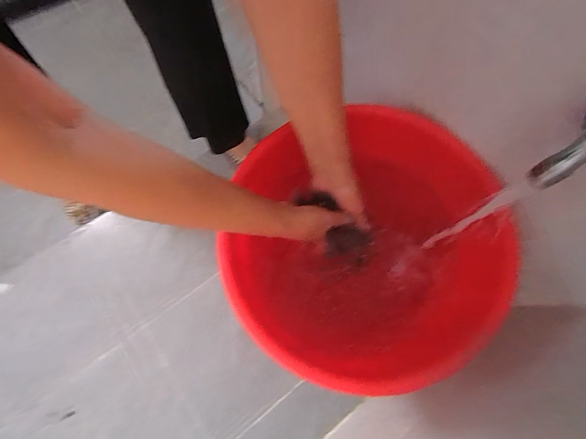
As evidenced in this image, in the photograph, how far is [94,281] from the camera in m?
0.651

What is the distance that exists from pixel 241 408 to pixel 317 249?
0.412 meters

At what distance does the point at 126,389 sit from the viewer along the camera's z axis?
583 millimetres

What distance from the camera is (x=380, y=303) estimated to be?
39.9 cm

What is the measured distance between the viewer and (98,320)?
621mm

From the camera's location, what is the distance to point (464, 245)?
356 millimetres

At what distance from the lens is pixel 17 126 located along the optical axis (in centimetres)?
17.0

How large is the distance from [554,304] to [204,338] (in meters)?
0.666

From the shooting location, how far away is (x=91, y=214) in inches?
30.87

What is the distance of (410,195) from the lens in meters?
0.458

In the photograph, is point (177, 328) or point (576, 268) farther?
point (177, 328)

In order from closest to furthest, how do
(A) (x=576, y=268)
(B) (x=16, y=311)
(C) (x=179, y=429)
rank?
1. (A) (x=576, y=268)
2. (C) (x=179, y=429)
3. (B) (x=16, y=311)

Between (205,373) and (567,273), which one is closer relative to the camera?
(567,273)

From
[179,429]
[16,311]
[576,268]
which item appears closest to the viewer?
[576,268]

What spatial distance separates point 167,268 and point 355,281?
1.543 ft

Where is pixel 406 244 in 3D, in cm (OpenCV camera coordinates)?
(17.8, 3.9, 42.7)

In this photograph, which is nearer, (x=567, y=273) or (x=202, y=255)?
(x=567, y=273)

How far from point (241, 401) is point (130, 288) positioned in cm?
36.0

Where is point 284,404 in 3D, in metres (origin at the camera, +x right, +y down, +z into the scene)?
(-0.019, 0.423, 0.622)

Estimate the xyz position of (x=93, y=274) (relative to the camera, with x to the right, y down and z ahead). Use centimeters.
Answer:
(-47.9, 13.3, 65.6)

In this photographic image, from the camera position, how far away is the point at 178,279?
66.1 centimetres

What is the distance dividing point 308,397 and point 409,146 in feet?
1.882

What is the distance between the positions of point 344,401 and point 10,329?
79.0 centimetres
